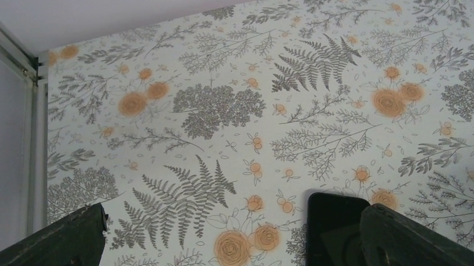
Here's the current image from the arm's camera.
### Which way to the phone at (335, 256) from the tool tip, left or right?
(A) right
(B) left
A

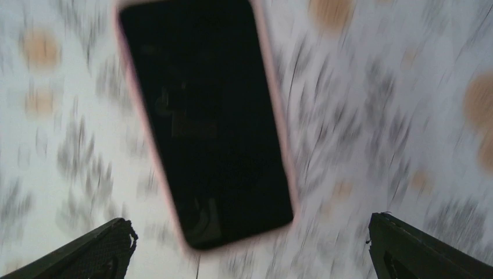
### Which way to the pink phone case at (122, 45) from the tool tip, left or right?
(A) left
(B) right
A

